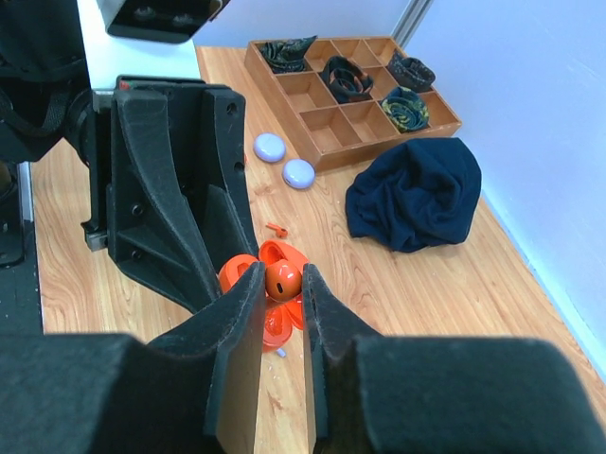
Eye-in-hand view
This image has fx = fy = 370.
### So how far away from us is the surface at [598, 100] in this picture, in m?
Maybe 0.539 meters.

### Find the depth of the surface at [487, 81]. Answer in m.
Estimated at 0.685 meters.

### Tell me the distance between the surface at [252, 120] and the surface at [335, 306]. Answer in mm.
It comes to 548 millimeters.

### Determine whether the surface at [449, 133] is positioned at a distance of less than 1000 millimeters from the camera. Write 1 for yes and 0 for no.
1

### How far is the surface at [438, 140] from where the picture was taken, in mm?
The surface at [438, 140] sits about 550 millimeters away.

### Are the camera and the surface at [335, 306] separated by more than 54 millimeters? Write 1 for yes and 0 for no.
1

